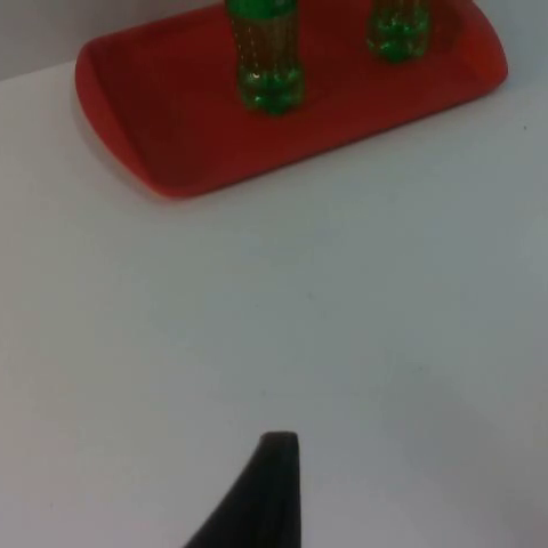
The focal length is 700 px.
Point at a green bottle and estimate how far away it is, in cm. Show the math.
Location: (264, 23)
Edge pixels: (238, 58), (297, 53)
Size in the image = sqrt((297 - 238)**2 + (58 - 53)**2) = 59 px
Physical size ~ 5.1 cm
Distance from the camera = focal length * physical size / size in the image = 700 * 5.1 / 59 = 60.5 cm
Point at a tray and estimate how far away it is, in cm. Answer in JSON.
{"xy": [155, 82], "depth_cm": 67.0}
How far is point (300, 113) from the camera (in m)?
0.634
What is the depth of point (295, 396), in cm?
45.3
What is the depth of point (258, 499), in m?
0.093
